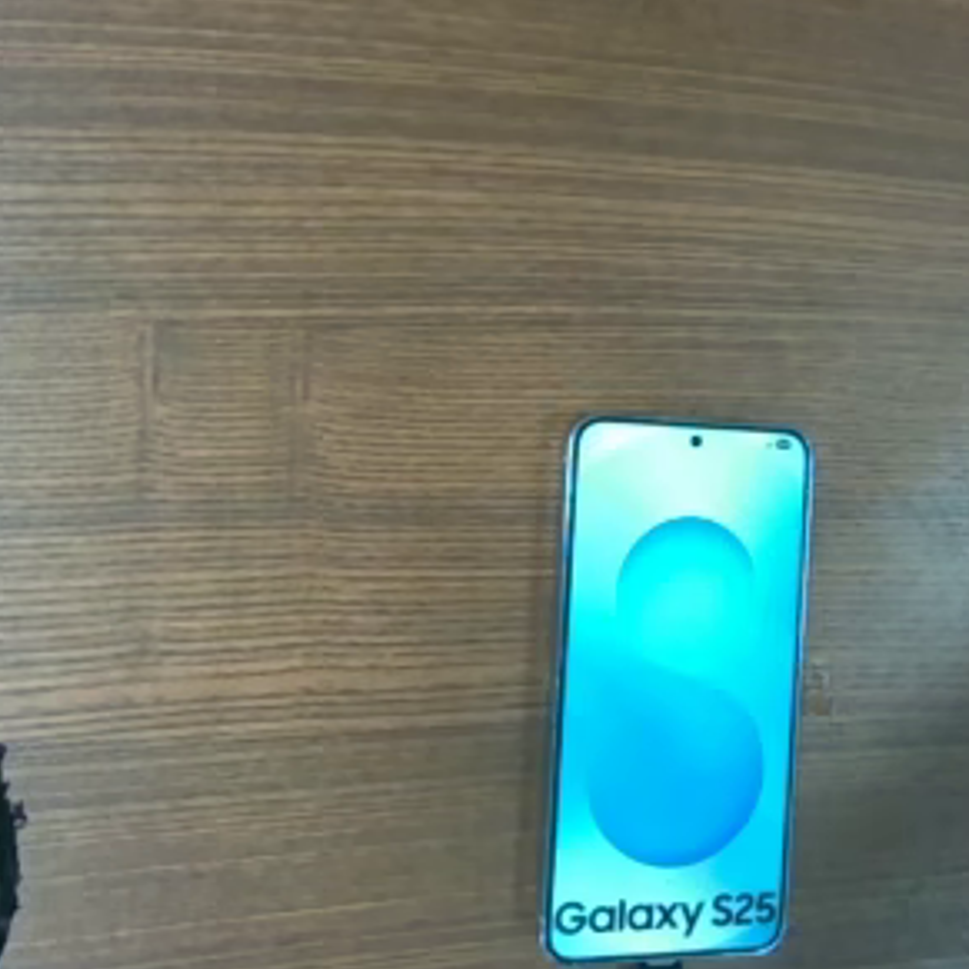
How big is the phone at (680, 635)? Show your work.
Real size ~ 14.4 cm
Opposite edges: (663, 956), (692, 424)
Size in pixels = sqrt((692 - 663)**2 + (956 - 424)**2) = 533 px
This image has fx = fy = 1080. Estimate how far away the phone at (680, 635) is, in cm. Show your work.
Depth = focal length * real size / size in pixels = 1080 * 14.4 / 533 = 29.2 cm
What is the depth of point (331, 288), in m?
0.28
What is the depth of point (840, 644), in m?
0.32
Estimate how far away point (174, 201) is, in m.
0.27
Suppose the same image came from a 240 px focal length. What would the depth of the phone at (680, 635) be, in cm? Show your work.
Depth = focal length * real size / size in pixels = 240 * 14.4 / 533 = 6.5 cm
